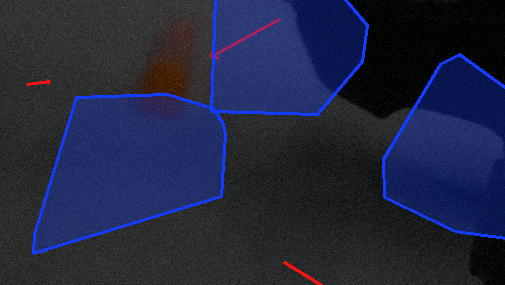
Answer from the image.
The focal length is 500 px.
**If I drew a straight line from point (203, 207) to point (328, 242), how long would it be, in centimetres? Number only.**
6.4

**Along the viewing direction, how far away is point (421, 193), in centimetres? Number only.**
30.6

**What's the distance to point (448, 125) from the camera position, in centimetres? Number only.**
38.3

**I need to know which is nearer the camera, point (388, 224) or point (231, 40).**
point (388, 224)

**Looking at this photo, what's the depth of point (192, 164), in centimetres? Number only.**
27.0

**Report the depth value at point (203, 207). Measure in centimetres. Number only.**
24.6

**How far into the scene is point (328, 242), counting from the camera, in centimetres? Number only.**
25.3

